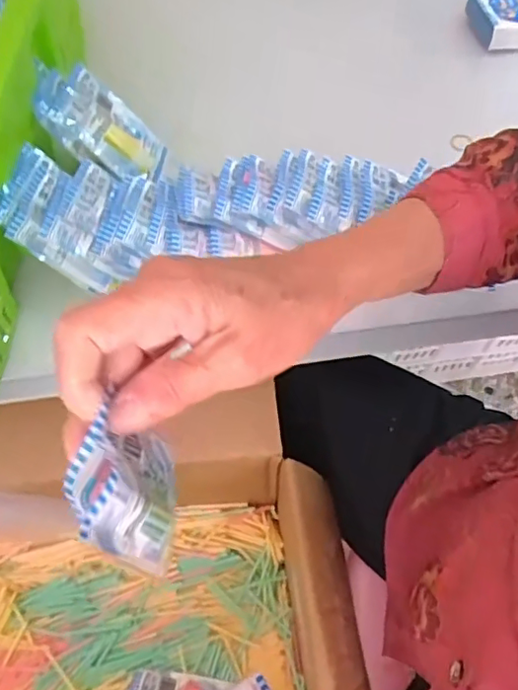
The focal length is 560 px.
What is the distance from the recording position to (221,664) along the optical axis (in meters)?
0.56

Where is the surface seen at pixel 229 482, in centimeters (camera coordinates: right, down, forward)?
(-3.2, 14.8, 60.6)

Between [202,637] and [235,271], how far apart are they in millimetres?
487

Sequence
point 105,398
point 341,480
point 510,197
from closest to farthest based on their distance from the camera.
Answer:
point 105,398, point 510,197, point 341,480

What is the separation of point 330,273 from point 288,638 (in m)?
0.46

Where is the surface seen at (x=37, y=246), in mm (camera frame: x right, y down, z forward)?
(-156, -69, 394)

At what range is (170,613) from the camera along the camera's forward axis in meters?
0.59

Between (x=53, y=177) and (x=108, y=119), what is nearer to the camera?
(x=53, y=177)

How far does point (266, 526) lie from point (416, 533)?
0.20 metres

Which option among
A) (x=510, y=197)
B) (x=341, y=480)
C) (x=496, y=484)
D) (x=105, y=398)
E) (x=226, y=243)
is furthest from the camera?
(x=341, y=480)

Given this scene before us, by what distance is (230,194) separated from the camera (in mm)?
439

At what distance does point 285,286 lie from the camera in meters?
0.23

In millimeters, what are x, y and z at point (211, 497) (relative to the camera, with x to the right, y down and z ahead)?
(-51, 163, 603)

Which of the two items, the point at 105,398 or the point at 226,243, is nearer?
the point at 105,398

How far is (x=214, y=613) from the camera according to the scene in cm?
58.5

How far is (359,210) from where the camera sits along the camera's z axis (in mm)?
443

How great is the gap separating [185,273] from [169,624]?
0.49 meters

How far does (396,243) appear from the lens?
266 millimetres

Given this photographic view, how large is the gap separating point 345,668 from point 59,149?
461 mm

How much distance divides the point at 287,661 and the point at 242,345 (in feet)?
1.51

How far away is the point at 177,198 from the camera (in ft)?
1.41

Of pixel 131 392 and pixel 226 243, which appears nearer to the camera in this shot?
pixel 131 392

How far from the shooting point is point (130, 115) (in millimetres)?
490
